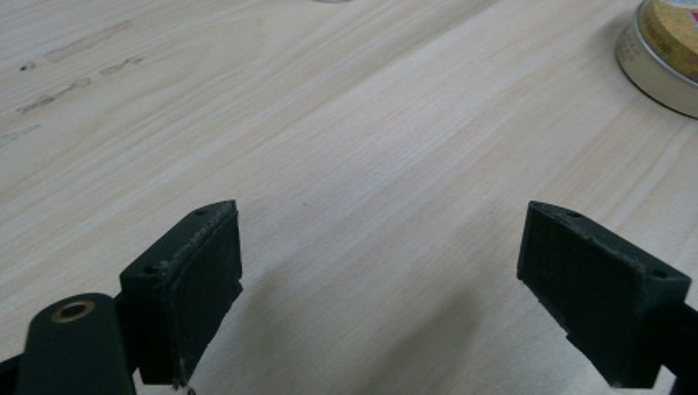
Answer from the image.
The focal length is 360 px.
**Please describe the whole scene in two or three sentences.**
The view looks down at a pale surface with a wood-grain pattern, with two dark gripper jaws held apart at the lower left and lower right. A round, tin-like object is partly visible in the upper right corner, and a small part of another object shows at the top edge. A few dark marks appear on the surface at the upper left.

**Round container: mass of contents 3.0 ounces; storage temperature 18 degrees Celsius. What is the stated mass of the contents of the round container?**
3.0 ounces

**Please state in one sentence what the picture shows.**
The picture shows the two dark jaws of an open gripper above a light wood-grain surface, with a round container partly in view at the upper right.

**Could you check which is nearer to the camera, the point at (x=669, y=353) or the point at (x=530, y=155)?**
That's the point at (x=669, y=353).

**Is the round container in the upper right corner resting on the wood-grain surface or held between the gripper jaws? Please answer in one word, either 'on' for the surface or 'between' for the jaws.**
On

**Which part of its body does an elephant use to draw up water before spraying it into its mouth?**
Its trunk

